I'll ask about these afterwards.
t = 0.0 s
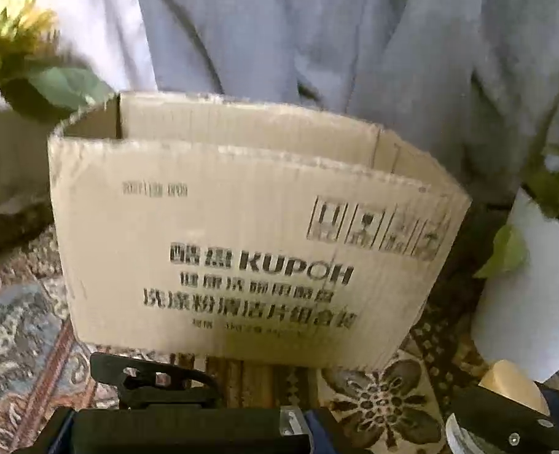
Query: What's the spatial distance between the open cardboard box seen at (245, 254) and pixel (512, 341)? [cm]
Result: 25.7
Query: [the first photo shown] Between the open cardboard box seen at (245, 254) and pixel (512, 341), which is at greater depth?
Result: pixel (512, 341)
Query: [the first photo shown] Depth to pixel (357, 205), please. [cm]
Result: 19.0
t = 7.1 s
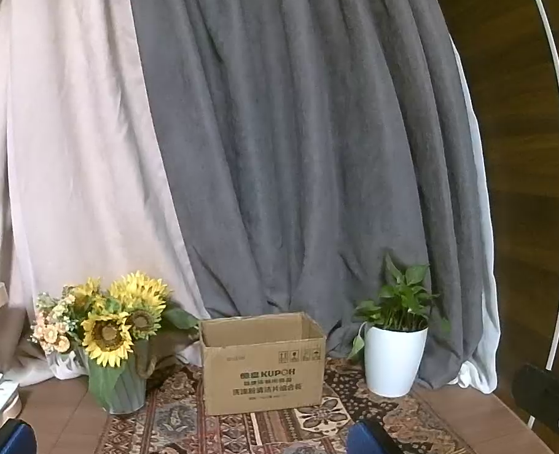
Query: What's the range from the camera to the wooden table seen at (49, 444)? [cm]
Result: 49.5
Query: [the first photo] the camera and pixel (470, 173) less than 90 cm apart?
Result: Yep
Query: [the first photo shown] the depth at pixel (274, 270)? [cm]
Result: 20.6
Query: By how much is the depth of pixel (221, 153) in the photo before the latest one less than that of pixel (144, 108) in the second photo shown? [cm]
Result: 59.5
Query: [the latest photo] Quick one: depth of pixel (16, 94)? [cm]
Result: 63.1
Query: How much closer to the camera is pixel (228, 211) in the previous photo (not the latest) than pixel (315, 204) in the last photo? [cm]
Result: 57.3
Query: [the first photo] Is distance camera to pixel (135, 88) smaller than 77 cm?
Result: Yep
